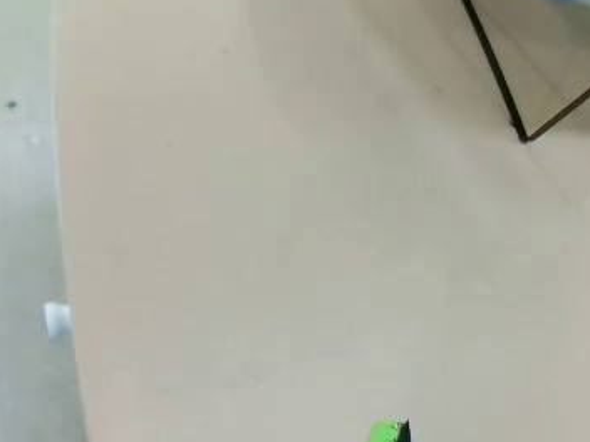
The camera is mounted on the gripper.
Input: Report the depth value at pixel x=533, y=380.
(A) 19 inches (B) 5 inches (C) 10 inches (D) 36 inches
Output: A
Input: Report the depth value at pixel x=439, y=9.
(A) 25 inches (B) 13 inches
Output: A
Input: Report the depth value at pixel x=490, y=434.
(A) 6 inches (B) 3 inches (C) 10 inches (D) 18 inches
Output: D
